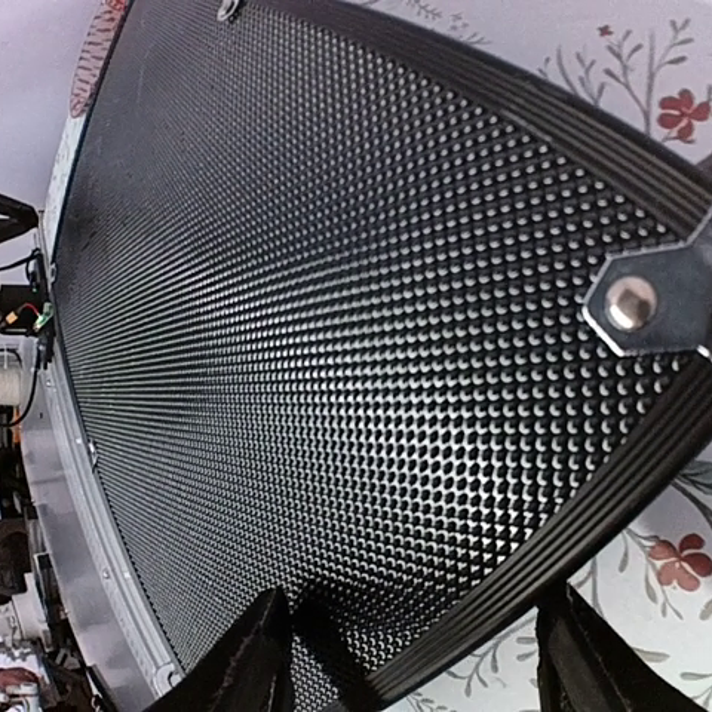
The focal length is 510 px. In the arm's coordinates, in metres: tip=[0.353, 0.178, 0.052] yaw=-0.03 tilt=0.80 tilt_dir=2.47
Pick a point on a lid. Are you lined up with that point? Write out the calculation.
Lid: pixel (347, 341)
Going straight down, the gripper lands at: (415, 611)
Gap right in the image ≈ -0.003 m
Gap up in the image ≈ 0.054 m
Image right, in the arm's axes = (cos(yaw), sin(yaw)) = (cos(-0.03), sin(-0.03)) = (1.000, -0.030)
Image up, in the arm's axes = (-sin(yaw), cos(yaw)) = (0.030, 1.000)
Move = gap right × image right + gap up × image up = -0.003 × (1.000, -0.030) + 0.054 × (0.030, 1.000) = (-0.001, 0.054) m
Goal = tip + move = (0.353, 0.178) + (-0.001, 0.054) = (0.352, 0.232) m
Length of the move = √((-0.001)² + 0.054²) = 0.054 m
Lined up (within 0.02 m)? 0.054 ≥ 0.02, so no
